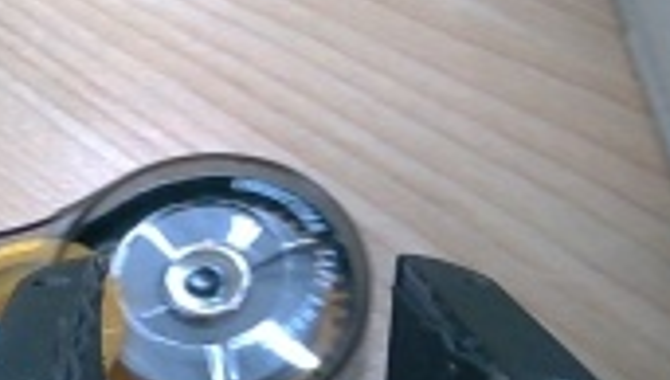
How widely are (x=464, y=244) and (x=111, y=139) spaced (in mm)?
67

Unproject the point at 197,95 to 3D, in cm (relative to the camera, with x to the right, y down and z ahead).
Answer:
(-2.7, -1.8, 16.6)

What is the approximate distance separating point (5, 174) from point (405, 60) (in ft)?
0.263

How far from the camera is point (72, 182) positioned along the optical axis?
0.497 feet

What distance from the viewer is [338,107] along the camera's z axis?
0.544ft

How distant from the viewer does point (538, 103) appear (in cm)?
16.9

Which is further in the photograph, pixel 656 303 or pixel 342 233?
pixel 656 303

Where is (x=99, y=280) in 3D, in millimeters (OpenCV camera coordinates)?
(-26, 10, 91)

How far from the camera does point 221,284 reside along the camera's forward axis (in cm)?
11.0

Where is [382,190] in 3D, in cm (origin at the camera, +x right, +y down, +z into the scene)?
(0.8, 0.0, 15.4)

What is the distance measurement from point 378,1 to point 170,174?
0.243 feet

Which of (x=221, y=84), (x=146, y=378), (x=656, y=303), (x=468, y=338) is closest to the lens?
(x=468, y=338)

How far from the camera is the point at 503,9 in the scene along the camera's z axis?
185mm

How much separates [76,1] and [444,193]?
9.0 centimetres

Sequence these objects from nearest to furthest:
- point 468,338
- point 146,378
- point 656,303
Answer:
point 468,338 → point 146,378 → point 656,303

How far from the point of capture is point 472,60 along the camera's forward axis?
175 mm

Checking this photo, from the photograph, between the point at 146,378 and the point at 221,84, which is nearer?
the point at 146,378

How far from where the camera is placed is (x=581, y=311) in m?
0.141

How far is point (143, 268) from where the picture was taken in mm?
114

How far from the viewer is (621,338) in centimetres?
13.8

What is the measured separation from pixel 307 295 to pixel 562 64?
0.292 feet

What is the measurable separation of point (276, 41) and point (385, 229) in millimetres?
51
